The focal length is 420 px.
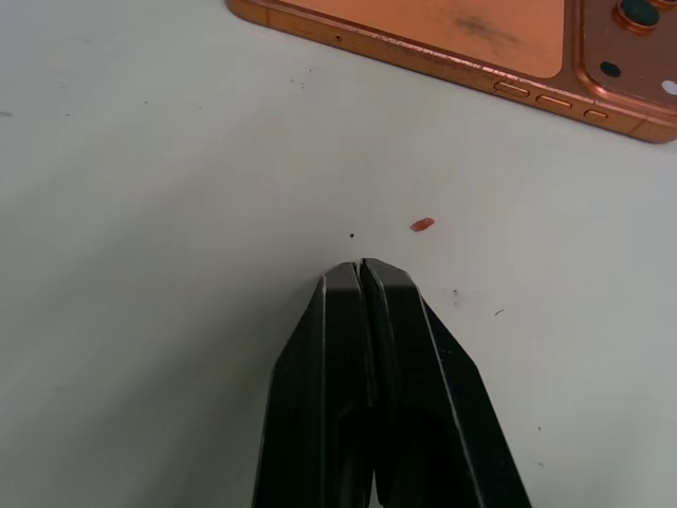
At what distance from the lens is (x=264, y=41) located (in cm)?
13.7

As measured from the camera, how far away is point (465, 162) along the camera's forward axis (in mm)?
126

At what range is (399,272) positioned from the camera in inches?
3.23

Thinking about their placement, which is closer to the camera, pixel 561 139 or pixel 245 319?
pixel 245 319

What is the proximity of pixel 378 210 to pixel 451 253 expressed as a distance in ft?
0.07

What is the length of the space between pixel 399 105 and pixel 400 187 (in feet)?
0.11

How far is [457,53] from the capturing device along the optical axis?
13.4 cm

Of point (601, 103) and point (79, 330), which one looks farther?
point (601, 103)

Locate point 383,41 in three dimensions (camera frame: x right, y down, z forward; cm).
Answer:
(1.6, -6.8, 13.4)

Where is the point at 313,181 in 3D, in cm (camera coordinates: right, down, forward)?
(-0.5, -2.0, 11.5)

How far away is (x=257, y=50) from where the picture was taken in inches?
5.33

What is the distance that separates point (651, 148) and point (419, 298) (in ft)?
0.41

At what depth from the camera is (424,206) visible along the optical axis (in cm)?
11.6

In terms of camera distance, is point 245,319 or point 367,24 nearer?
point 245,319

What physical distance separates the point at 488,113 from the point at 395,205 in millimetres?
53

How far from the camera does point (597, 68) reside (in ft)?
0.45

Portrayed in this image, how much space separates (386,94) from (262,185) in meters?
0.05

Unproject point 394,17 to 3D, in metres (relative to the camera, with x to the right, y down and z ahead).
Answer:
(0.020, -0.077, 0.136)

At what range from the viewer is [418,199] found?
0.12 meters

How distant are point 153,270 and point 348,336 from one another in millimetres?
58

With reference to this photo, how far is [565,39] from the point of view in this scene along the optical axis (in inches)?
5.61
